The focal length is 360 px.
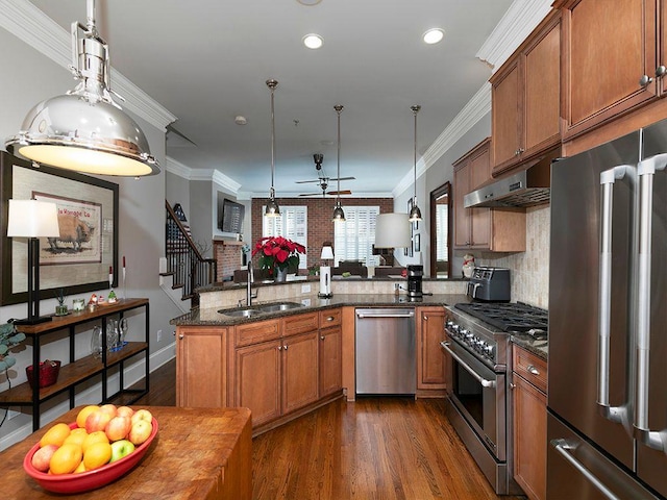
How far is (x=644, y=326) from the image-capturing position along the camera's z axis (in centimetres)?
101

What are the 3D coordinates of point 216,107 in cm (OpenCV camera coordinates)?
(-131, -159, 399)

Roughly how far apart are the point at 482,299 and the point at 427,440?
4.22ft

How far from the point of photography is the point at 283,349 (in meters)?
2.88

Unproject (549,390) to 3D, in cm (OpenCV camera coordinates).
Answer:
(94, 61, 156)

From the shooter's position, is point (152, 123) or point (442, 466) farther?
point (152, 123)

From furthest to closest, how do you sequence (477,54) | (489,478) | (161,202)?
(161,202)
(477,54)
(489,478)

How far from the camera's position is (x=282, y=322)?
113 inches

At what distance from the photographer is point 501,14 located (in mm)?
2430

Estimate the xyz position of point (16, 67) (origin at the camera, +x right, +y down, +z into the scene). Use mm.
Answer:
(-2154, -1242, 2428)

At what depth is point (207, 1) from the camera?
89.6 inches

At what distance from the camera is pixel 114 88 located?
3.28 m

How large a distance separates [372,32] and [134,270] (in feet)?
10.6

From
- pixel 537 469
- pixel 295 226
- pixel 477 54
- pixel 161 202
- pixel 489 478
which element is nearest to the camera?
pixel 537 469

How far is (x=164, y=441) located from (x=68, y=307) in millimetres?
2372

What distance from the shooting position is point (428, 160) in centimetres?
589

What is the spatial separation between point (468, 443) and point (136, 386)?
324cm

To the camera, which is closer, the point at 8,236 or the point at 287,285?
the point at 8,236

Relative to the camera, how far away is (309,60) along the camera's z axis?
2994 millimetres

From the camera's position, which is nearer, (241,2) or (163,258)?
(241,2)

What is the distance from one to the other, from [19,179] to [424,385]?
11.8 ft

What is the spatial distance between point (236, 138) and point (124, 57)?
2.18 meters

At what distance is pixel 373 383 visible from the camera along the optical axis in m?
3.39
